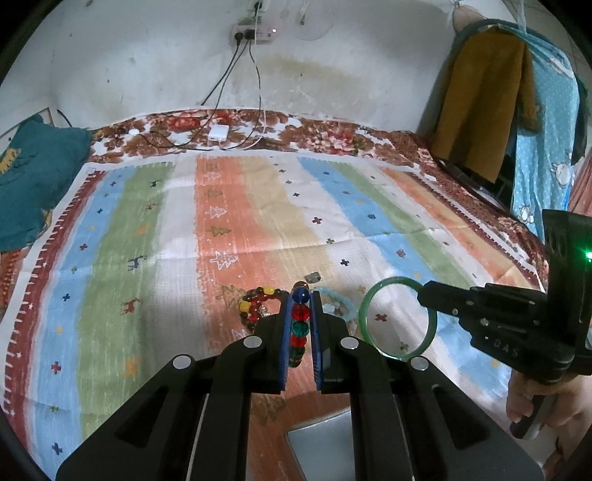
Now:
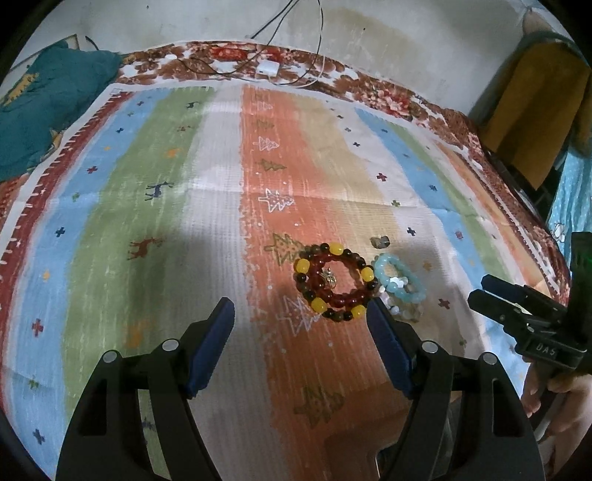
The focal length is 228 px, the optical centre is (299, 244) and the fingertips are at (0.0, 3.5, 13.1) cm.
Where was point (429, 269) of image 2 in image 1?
[364, 291]
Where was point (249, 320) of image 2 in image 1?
[206, 349]
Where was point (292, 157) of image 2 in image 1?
[237, 220]
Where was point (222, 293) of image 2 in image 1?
[187, 332]
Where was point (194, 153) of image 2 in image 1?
[159, 228]
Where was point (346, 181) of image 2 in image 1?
[283, 232]
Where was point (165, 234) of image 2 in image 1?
[145, 295]
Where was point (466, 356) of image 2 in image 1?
[399, 357]
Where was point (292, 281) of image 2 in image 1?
[238, 318]
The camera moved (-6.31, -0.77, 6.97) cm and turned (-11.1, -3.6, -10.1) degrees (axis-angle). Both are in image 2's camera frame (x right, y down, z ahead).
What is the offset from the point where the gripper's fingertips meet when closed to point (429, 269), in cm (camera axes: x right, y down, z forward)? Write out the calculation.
Match in image 1: (364, 291)
Lens distortion: too large to triangulate
Depth ~ 27.1 cm
Right of the camera ~ 17.6 cm
Down from the camera ~ 3.4 cm
From the fingertips = (right, down, depth) - fingertips = (17.6, 3.4, 27.1) - (0.0, 3.5, 13.1) = (17.6, -0.1, 14.0) cm
Would closing now pinch that exact spot? no
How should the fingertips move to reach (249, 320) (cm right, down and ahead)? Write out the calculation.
Match in image 1: (206, 349)
Lens distortion: too large to triangulate
Depth ~ 17.3 cm
Right of the camera ~ -4.1 cm
Down from the camera ~ 6.2 cm
From the fingertips = (right, down, depth) - fingertips = (-4.1, 6.2, 17.3) - (0.0, 3.5, 13.1) = (-4.1, 2.7, 4.2) cm
Would closing now pinch that exact spot? no
